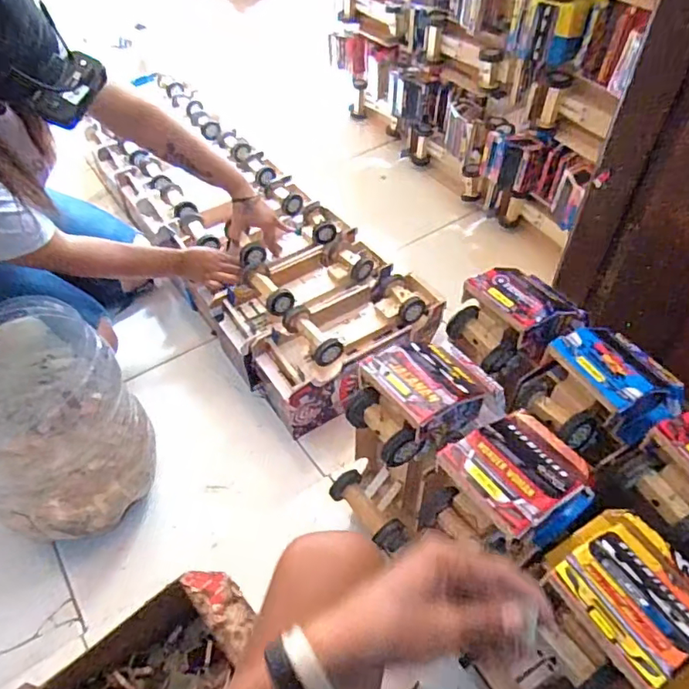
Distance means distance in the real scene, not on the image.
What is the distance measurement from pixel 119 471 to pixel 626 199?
0.787m

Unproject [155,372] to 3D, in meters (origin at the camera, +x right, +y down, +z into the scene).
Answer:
(-0.362, 0.054, 1.033)

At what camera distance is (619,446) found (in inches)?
23.93

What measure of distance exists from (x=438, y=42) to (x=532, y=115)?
319mm

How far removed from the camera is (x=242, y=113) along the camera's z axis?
4.916 ft

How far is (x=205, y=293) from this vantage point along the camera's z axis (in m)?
1.015

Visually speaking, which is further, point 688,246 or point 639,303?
point 639,303

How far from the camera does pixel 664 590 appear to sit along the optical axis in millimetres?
440

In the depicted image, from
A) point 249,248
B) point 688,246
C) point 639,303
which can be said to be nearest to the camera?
point 688,246

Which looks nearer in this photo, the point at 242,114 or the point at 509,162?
the point at 509,162

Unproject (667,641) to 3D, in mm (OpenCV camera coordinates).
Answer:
(245, 225, 409)

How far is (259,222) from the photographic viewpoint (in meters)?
1.020

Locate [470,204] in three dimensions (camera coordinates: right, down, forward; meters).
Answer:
(0.319, -0.356, 1.370)

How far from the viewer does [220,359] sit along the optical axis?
1.044 metres

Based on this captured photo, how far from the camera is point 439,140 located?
1.355 metres

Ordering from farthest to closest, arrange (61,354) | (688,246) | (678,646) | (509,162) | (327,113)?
(327,113) → (509,162) → (61,354) → (688,246) → (678,646)

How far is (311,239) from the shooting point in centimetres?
110.5

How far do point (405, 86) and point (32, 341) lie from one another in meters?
1.010

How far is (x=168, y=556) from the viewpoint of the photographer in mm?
793

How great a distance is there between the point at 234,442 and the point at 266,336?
0.226 metres

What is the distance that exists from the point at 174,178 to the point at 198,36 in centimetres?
132.3

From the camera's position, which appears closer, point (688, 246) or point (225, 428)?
point (688, 246)

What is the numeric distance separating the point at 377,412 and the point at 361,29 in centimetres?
125.4
